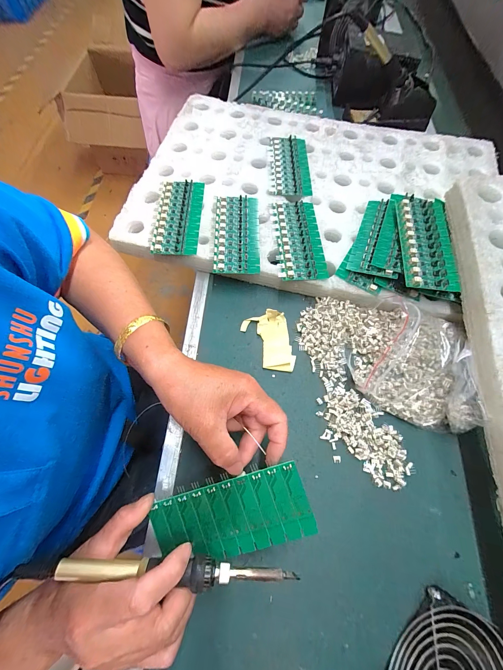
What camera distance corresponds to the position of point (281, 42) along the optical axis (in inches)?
25.84

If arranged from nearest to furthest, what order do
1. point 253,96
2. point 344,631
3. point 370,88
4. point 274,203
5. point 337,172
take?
point 344,631, point 274,203, point 337,172, point 370,88, point 253,96

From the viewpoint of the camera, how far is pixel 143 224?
392 mm

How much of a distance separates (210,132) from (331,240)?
12.07 inches

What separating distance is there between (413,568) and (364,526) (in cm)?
5.3

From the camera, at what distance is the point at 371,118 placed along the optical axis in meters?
0.54

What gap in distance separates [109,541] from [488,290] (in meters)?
0.43

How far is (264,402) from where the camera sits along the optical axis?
0.23 m

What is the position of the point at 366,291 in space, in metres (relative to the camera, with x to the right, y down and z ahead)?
(0.151, -0.058, 0.353)

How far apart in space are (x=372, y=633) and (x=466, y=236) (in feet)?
1.39

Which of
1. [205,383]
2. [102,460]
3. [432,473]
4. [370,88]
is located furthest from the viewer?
[370,88]

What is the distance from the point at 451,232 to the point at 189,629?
0.52 metres

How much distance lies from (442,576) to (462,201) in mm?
413

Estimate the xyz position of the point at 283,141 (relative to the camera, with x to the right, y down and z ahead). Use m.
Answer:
(0.055, -0.339, 0.468)

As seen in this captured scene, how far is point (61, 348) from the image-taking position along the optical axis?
0.23 m

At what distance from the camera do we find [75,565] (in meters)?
0.20

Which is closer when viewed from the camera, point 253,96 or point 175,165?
point 175,165

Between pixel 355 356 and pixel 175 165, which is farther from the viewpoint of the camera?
pixel 175 165

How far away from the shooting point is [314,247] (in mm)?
376

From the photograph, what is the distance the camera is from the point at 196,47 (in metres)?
0.62

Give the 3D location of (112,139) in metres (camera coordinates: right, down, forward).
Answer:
(-0.654, -0.921, 1.258)

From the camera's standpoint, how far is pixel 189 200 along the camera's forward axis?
402 mm
